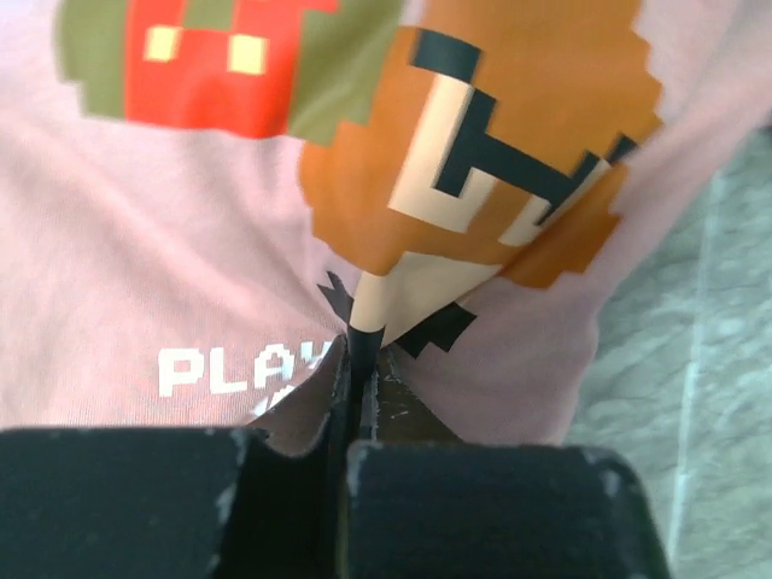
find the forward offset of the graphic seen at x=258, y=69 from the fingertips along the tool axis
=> 5.0 cm.
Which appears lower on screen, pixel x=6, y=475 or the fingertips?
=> Pixel x=6, y=475.
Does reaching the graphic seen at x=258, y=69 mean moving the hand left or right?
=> Left.
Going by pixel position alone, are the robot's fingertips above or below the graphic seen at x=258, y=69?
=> Below.
